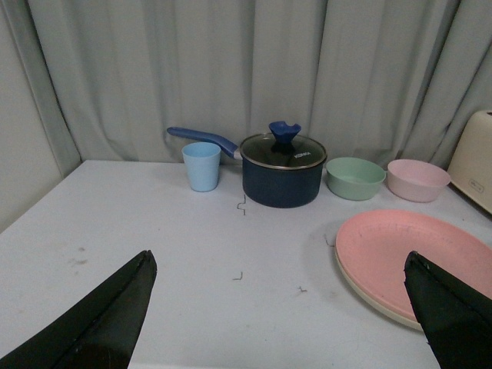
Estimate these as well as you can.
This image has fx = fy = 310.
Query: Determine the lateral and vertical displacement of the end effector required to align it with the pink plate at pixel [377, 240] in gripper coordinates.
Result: right by 20.5 centimetres and down by 25.2 centimetres
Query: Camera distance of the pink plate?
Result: 49.7 centimetres
